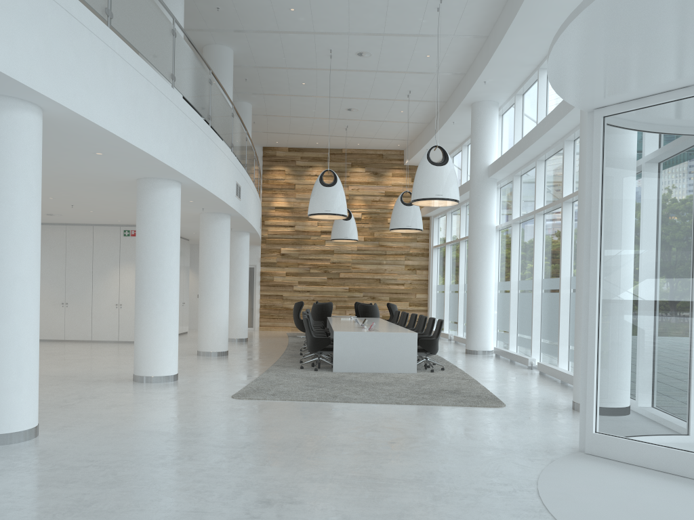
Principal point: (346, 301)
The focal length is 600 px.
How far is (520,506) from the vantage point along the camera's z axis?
160 inches

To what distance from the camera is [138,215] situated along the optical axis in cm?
914

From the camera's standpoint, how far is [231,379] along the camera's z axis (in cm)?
964

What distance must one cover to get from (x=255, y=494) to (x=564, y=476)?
243cm

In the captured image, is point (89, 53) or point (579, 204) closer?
point (89, 53)

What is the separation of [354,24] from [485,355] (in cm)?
789

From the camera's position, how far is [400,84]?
15114 mm

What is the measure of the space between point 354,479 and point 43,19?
15.5 ft

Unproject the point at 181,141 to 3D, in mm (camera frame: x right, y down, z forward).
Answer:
(-2376, -2303, 8655)

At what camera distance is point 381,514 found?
386cm

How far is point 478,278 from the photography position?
574 inches

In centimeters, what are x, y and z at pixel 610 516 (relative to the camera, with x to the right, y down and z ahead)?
(170, 139, 389)

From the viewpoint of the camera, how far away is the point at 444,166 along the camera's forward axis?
10.6 m

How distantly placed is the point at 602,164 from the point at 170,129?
5566mm

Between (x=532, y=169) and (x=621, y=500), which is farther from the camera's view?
(x=532, y=169)

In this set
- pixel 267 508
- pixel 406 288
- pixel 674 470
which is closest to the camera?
pixel 267 508

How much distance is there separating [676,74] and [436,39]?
342 inches

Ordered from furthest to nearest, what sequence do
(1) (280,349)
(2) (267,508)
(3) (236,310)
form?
(3) (236,310) > (1) (280,349) > (2) (267,508)

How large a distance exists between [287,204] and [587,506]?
61.8 feet

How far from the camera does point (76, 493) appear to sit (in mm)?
4123

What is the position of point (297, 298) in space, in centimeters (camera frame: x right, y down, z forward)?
(-182, -12, 2191)

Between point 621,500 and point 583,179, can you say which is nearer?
point 621,500

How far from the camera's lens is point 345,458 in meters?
5.14
